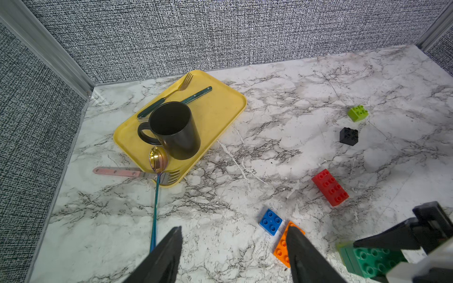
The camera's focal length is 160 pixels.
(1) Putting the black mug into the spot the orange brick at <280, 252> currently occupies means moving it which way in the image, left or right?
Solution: right
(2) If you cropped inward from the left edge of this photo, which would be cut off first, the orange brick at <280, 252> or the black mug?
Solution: the black mug
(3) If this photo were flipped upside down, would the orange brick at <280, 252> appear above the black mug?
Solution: yes
